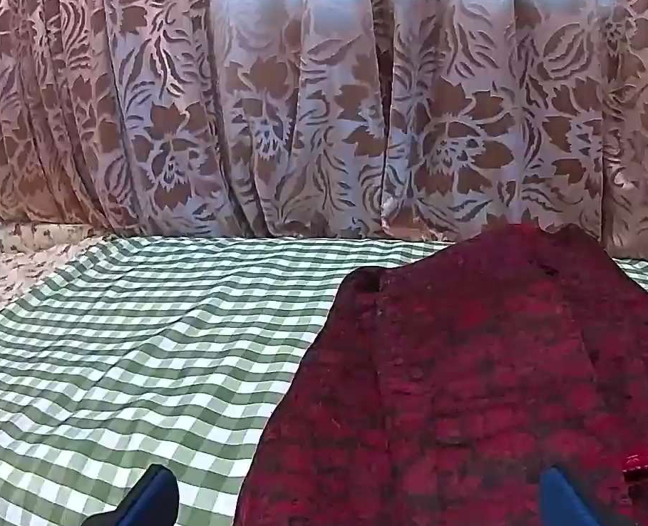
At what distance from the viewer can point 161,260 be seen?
2.121 feet

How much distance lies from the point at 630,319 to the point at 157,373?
1.514 feet

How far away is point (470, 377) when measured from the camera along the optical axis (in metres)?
0.249

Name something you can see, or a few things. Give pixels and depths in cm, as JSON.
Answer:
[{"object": "green-and-white checked bed cover", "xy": [85, 369], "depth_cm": 39.1}, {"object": "brown floral curtain", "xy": [392, 83], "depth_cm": 57.1}, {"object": "dark red knitted sweater", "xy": [469, 411], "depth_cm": 22.7}]

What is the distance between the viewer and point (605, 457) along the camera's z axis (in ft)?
0.579

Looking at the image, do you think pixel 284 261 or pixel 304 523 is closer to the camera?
pixel 304 523

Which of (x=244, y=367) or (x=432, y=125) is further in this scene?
(x=432, y=125)

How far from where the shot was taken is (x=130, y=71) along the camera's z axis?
1.973ft

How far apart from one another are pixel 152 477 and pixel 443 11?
647 millimetres

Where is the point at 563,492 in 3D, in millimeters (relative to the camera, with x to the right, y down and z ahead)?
(56, 51, 80)

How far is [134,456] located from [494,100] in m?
0.592

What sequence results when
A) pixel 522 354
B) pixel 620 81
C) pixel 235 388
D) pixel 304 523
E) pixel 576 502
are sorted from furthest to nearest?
pixel 620 81 > pixel 235 388 > pixel 522 354 > pixel 304 523 > pixel 576 502

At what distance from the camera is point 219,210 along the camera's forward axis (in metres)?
0.724

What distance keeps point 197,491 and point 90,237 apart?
0.739 m

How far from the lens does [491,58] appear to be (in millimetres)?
525

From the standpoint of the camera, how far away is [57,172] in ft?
2.508

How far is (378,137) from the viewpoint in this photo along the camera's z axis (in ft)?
2.010

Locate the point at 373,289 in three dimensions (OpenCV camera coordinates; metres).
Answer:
(0.048, 0.025, 0.424)
